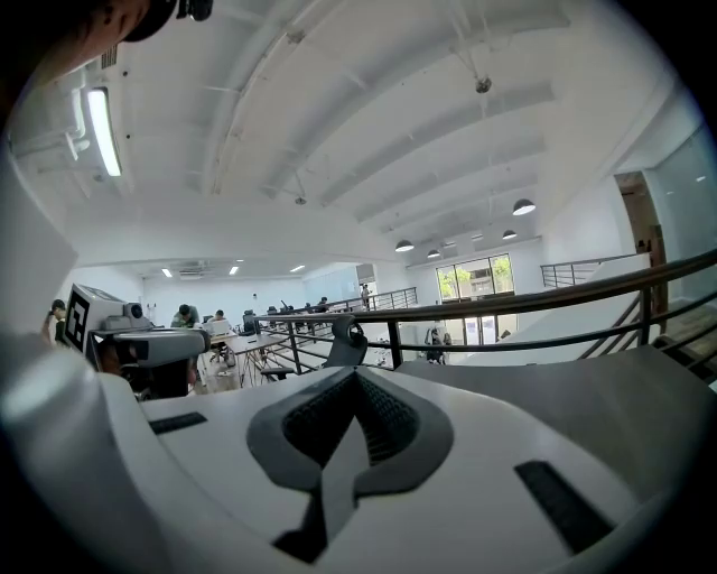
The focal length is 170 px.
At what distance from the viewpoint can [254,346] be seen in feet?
5.50

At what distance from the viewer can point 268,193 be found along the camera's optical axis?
347.4 centimetres

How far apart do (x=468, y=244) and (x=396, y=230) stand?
3.05m

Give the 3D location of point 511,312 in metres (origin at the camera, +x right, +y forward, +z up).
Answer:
(0.660, 0.572, -0.108)

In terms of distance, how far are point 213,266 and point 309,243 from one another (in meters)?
5.12

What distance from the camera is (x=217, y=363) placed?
126.27 inches

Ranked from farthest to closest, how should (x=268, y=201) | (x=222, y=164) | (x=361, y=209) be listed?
(x=361, y=209) → (x=268, y=201) → (x=222, y=164)

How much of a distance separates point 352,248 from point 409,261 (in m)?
3.11

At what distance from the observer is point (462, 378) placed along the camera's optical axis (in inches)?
21.89

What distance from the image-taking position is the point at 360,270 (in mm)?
6323

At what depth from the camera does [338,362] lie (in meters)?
1.02

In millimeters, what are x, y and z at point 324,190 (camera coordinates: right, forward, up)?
(-852, 4075, 2549)

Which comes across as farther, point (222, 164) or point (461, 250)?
point (461, 250)

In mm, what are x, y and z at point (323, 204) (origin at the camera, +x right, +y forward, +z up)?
(-951, 4497, 2337)

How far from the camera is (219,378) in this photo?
241.8cm

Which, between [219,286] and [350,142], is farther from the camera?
[219,286]

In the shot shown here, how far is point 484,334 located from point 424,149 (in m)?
8.82

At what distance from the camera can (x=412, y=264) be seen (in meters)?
7.25

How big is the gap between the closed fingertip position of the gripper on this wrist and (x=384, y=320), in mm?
946

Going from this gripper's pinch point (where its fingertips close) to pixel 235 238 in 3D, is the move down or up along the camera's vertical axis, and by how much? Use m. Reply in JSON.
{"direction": "up", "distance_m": 1.064}

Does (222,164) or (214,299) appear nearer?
(222,164)

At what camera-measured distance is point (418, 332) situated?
8.78 meters

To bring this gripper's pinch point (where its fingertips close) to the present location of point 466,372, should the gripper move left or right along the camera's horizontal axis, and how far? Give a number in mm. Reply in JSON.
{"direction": "right", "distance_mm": 459}

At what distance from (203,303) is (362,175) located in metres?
7.57

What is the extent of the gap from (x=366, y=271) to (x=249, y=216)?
4.21 m

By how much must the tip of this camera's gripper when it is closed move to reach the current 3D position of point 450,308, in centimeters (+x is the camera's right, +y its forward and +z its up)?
(45.9, 64.4, -5.3)

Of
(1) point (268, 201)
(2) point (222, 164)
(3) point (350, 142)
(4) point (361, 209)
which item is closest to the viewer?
(2) point (222, 164)
